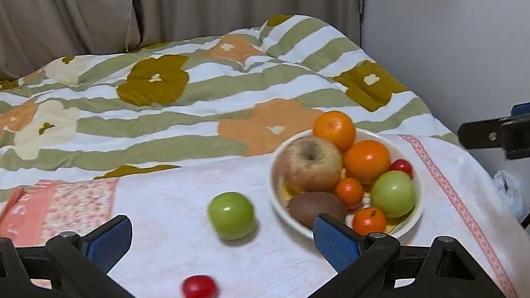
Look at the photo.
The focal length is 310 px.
How broad is the green apple @ column 231, row 209?
4.7cm.
Between the green apple @ column 231, row 209 and the small red tomato @ column 200, row 289, which is at greater depth?
The green apple.
